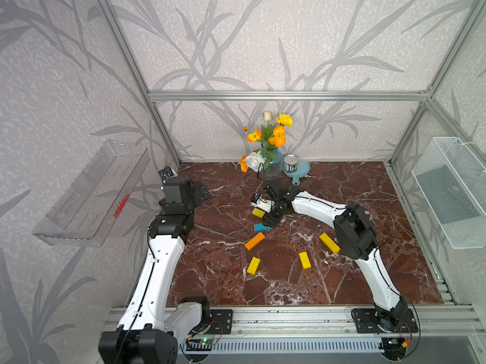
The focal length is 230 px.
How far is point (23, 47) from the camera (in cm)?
51.0
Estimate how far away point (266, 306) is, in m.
0.788
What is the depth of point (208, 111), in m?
1.046
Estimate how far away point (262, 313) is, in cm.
77.8
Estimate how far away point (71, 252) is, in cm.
63.6
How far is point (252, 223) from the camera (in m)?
0.994
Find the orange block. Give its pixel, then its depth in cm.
(253, 242), 93.1 cm
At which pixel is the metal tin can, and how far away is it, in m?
(290, 160), 1.162 m
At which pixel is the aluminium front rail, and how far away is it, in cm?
(445, 321), 76.8 cm
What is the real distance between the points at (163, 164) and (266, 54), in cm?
72.5
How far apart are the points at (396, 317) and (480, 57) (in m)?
0.872
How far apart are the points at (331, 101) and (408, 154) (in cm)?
50.3
